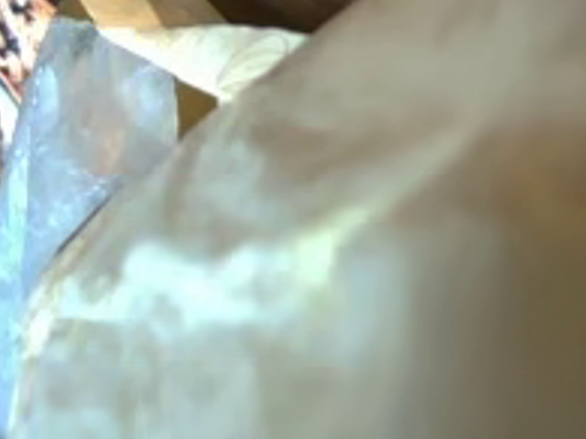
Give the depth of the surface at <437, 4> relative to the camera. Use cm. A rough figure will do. It's 10 centimetres away.
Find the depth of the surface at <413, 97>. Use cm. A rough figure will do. Roughly 10 centimetres from the viewpoint.
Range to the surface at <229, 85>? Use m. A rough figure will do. About 0.12 metres.
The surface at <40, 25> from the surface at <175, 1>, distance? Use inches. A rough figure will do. Approximately 1 inch.
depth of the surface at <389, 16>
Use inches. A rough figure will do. 4 inches, roughly.
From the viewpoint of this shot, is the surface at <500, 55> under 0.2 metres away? Yes
